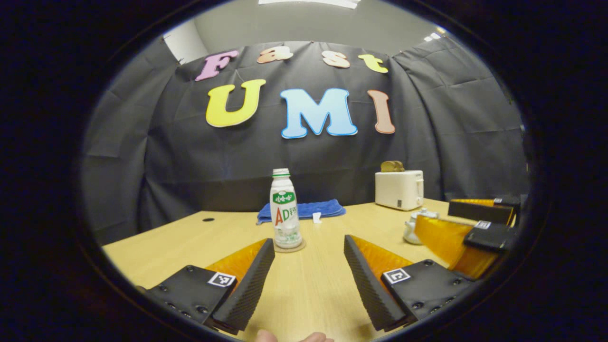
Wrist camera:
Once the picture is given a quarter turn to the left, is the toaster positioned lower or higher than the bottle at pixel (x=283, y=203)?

higher

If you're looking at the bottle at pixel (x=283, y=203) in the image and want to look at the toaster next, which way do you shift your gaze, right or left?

right

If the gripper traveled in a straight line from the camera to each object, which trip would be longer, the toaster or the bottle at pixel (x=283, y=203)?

the toaster

